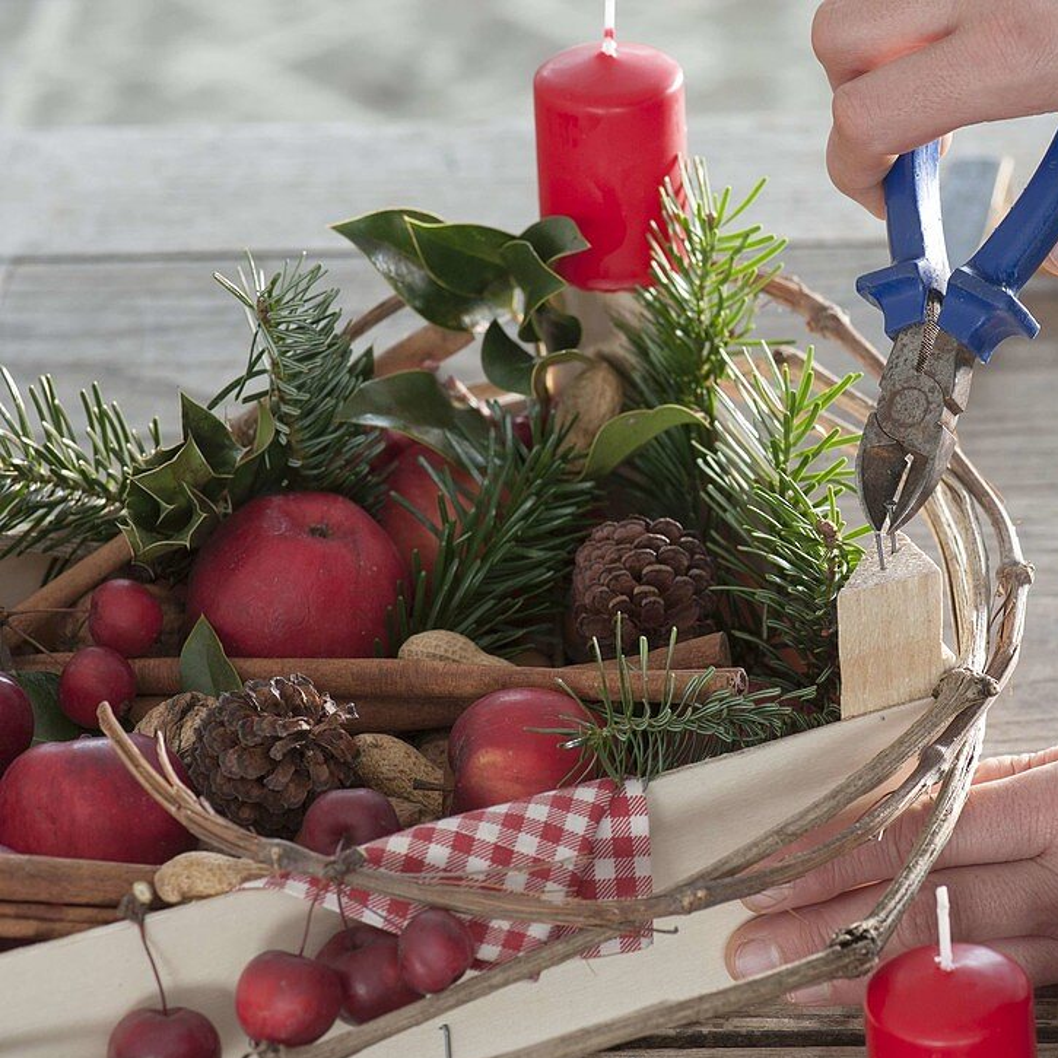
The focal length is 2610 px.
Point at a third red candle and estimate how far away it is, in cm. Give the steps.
Location: (609, 152)
Edge pixels: (606, 289), (609, 35)
Size in the image = √((609 - 606)² + (289 - 35)²) = 254 px
Real size ≈ 11.1 cm
Distance from the camera = focal length · real size / size in the image = 2610 · 11.1 / 254 = 114.1 cm
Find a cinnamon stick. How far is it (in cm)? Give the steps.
Location: (421, 679)
Edge pixels: (16, 666), (742, 685)
Size in the image = √((742 - 16)² + (685 - 666)²) = 726 px
Real size ≈ 28.1 cm
Distance from the camera = focal length · real size / size in the image = 2610 · 28.1 / 726 = 101.0 cm
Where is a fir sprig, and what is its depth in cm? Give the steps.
Location: (782, 523)
Edge pixels: (766, 352), (791, 686)
Size in the image = √((791 - 766)² + (686 - 352)²) = 335 px
Real size ≈ 13.7 cm
Distance from the camera = focal length · real size / size in the image = 2610 · 13.7 / 335 = 106.7 cm
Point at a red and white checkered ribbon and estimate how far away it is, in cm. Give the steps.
Location: (517, 860)
Edge pixels: (263, 886), (648, 844)
Size in the image = √((648 - 263)² + (886 - 844)²) = 387 px
Real size ≈ 13.8 cm
Distance from the camera = focal length · real size / size in the image = 2610 · 13.8 / 387 = 93.1 cm
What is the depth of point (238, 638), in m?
1.043
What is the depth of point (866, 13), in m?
0.984
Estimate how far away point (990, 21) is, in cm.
95.9
